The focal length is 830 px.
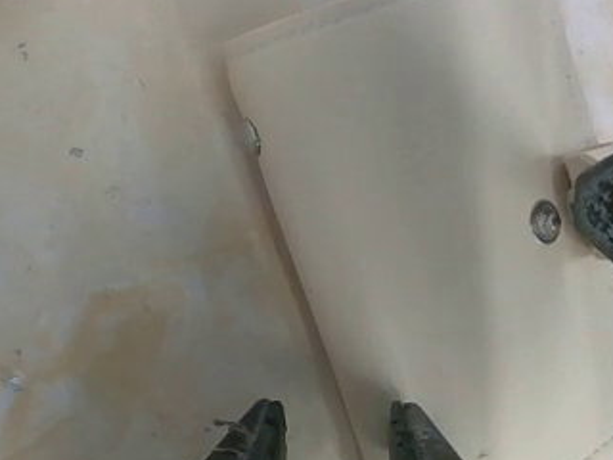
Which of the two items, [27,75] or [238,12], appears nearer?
[27,75]

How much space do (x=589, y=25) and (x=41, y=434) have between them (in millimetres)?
156

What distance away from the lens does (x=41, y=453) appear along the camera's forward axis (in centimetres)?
13.2

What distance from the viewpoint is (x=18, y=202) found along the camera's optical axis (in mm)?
135

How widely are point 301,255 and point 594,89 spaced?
0.316 feet

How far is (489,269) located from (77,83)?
81 mm

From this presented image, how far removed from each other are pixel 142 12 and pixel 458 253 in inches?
2.79

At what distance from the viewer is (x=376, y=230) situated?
0.488 feet

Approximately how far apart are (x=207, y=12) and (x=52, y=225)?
0.049 meters

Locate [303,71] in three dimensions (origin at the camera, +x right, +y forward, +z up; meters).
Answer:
(0.000, 0.147, 0.027)

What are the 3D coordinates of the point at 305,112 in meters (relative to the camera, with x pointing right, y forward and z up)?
(0.000, 0.147, 0.020)

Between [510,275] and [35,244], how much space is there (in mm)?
87

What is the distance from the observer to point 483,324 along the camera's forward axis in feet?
0.512

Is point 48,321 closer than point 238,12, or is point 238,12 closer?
point 48,321

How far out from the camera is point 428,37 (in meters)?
0.156

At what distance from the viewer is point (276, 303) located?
155 mm

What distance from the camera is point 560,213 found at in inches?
6.57

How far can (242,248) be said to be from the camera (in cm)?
15.3

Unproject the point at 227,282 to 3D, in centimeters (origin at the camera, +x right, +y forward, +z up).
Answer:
(-1.4, 15.1, -1.0)

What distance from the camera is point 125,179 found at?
14.4 centimetres
